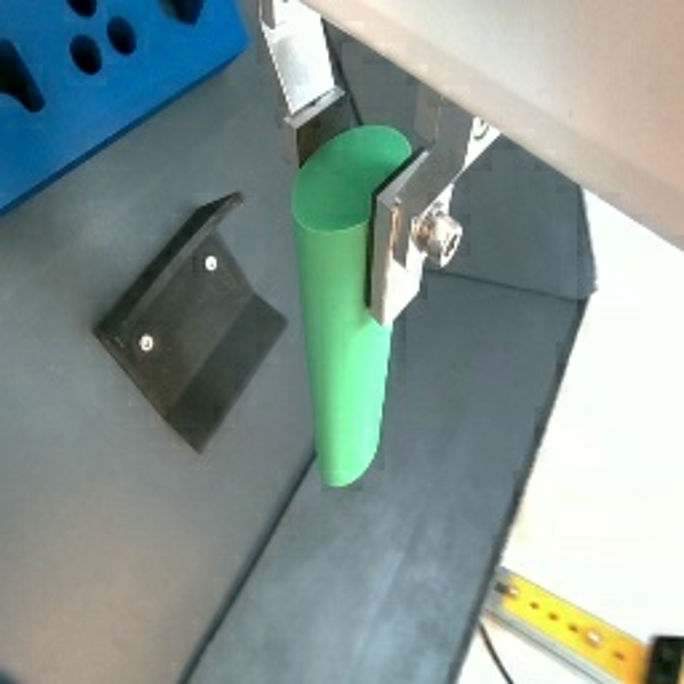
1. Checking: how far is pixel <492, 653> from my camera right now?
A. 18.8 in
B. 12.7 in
A
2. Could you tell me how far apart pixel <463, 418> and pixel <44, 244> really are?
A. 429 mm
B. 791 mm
A
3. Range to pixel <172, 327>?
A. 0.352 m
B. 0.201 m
A
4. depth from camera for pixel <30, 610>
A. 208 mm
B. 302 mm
B
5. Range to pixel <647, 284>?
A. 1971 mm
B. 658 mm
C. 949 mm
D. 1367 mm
B
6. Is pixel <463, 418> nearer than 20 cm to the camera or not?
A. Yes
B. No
B
